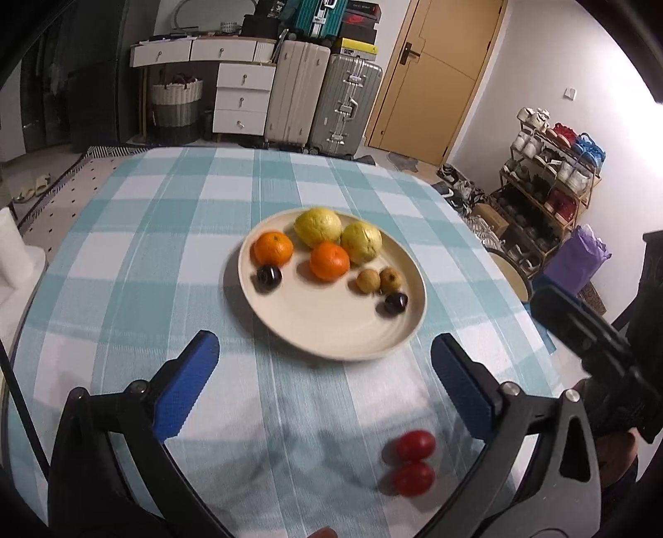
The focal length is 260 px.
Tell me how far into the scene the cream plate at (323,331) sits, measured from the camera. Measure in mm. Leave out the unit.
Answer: 268
